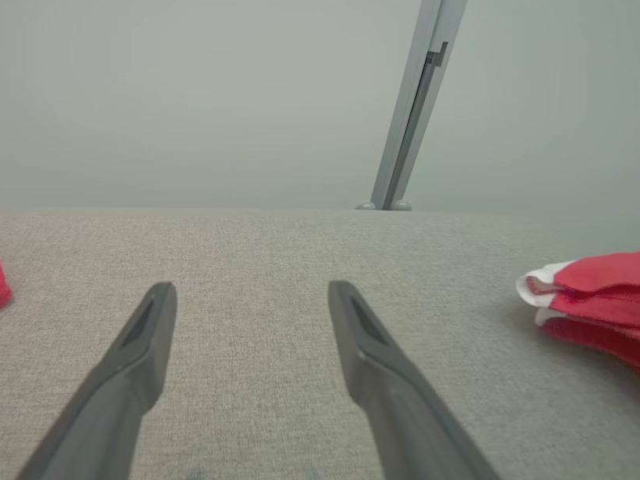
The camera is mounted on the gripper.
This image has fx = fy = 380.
line length the spot at [259, 430] to the plain pale grey wall near [111, 84] (meters): 0.55
distance from camera to the spot at [347, 35] (meters): 0.58
the plain pale grey wall near [111, 84] camera range (meters): 0.53
the spot at [96, 126] → the spot at [25, 438] length (meters): 0.53
